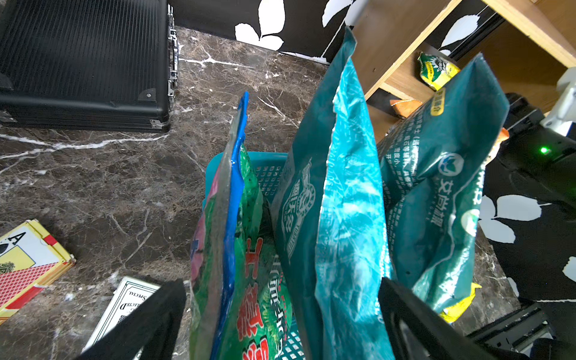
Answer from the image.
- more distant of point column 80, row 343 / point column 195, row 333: point column 80, row 343
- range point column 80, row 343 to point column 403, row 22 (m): 0.603
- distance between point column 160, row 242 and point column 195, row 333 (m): 0.226
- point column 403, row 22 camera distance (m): 0.332
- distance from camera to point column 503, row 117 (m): 0.144
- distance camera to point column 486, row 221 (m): 0.640
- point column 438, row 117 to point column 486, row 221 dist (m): 0.712
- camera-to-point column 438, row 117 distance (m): 0.177
